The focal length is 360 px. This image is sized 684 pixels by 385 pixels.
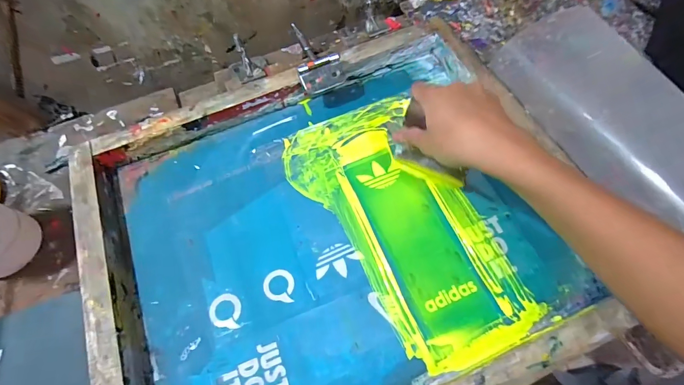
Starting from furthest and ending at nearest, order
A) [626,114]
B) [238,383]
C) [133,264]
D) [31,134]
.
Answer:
[31,134] → [626,114] → [133,264] → [238,383]

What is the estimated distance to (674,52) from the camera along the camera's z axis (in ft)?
1.77

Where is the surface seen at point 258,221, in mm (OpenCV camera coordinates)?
(-104, 36, 453)

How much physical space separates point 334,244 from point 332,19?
0.41m

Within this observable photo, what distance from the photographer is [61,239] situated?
0.46 meters

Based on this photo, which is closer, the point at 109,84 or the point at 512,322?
the point at 512,322

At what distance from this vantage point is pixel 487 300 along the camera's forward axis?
391 millimetres

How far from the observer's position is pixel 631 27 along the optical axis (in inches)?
22.49

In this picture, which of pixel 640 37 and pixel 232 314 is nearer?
pixel 232 314

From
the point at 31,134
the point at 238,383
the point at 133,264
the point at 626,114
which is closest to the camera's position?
the point at 238,383

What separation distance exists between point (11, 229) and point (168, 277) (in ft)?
0.64

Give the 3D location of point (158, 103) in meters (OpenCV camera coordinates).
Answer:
(-0.279, -0.136, 0.553)

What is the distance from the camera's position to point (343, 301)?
39.9 cm

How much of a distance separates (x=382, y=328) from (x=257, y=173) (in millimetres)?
248

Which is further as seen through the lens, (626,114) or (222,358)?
(626,114)

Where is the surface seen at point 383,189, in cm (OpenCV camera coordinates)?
(5.3, -0.3, 46.1)

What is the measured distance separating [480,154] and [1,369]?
0.53 meters

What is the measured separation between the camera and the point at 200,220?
45.6cm

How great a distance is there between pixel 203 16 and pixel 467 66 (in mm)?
388

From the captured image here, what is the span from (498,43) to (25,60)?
0.68 meters

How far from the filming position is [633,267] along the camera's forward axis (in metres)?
0.27

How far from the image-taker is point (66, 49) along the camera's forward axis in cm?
50.9

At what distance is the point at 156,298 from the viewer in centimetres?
41.0
